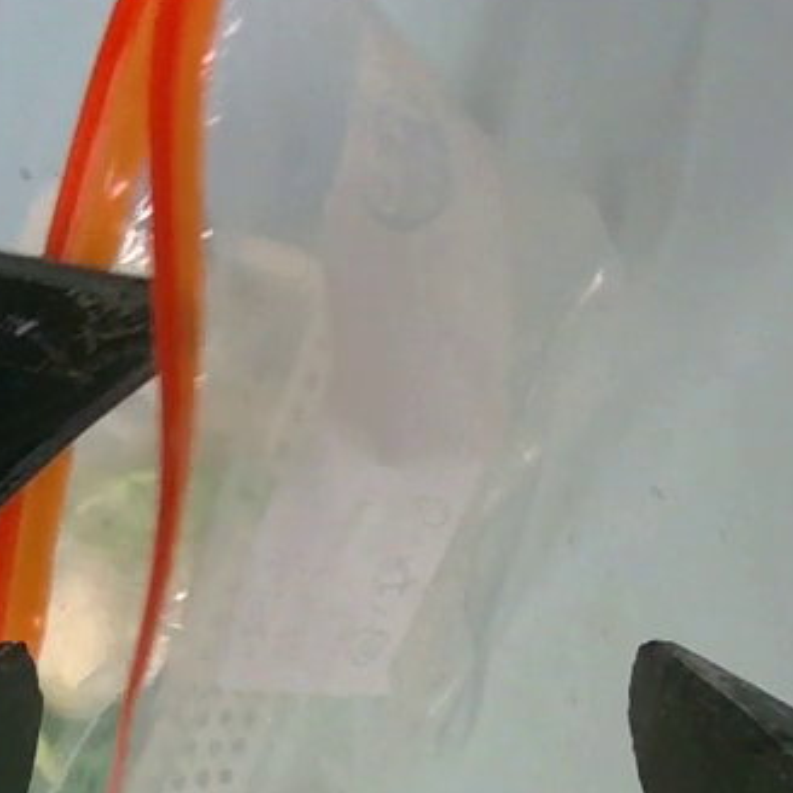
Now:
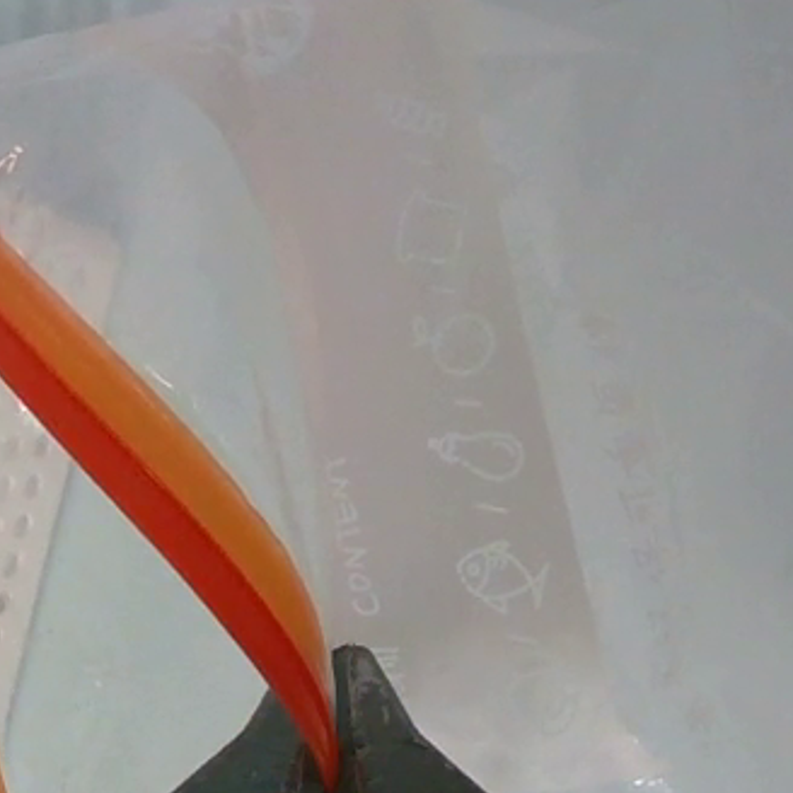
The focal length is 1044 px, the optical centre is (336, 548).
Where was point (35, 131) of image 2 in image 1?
[368, 264]
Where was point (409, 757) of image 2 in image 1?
on the gripper
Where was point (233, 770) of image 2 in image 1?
on the gripper
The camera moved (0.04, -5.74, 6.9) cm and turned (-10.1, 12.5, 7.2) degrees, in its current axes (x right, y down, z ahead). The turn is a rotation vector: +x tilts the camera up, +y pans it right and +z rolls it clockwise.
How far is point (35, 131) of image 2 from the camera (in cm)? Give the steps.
Match in image 1: (368, 264)
Lens distortion: small
Corrected for the turn = (368, 264) rotated by (10.1, -12.5, -7.2) degrees = (80, 58)
Shift in y = 58 - 131 = -73 px
Pixels from centre = 58 - 548 = -490 px
Depth = (focal length * move down - pixels from centre * move ahead) / shift = (1044 * (-5.74) - (-490) * 6.9) / (-73) = (-5992.56 - (-3381)) / (-73) = -2611.56 / (-73) = 35.8 cm
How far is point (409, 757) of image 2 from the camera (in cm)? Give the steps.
Match in image 1: it moves with the camera, so can't triangulate
Estimated depth ≈ 10.0 cm
